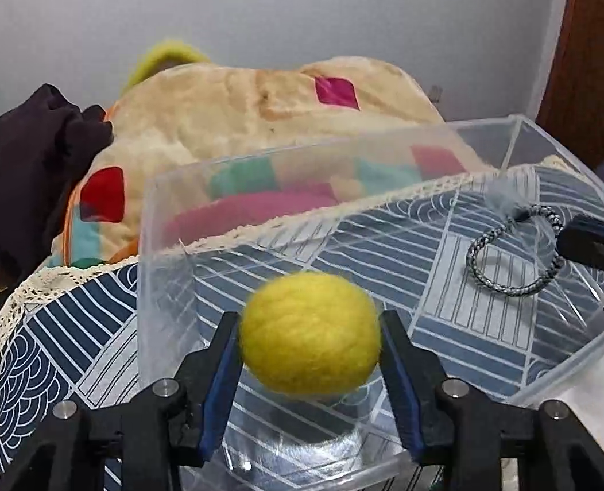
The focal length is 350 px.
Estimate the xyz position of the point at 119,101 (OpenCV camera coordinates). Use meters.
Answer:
(-0.382, -0.293, 0.619)

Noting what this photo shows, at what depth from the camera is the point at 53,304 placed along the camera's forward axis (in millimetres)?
203

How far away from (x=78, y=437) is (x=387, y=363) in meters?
0.084

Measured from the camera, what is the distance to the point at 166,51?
114.6 cm

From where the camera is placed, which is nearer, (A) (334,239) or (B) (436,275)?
(B) (436,275)

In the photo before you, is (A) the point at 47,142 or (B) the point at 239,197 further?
(A) the point at 47,142

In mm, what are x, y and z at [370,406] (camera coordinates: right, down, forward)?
(33, 79, 159)

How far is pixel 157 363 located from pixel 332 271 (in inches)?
5.20

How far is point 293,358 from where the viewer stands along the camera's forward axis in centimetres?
9.1

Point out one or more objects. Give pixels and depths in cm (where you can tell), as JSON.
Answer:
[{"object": "dark garment", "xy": [25, 149], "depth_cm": 40.8}, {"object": "clear plastic bin", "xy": [174, 206]}, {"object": "yellow felt ball", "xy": [310, 332], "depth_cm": 9.2}, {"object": "beige blanket", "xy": [255, 103], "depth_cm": 59.1}]

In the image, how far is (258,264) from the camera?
8.78 inches

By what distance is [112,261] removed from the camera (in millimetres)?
414

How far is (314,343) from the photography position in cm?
9.1

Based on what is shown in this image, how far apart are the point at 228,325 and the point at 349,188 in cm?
14.4

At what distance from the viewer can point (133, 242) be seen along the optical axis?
442 mm

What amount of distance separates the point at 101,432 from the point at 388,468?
0.240 ft

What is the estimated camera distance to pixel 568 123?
1632 millimetres
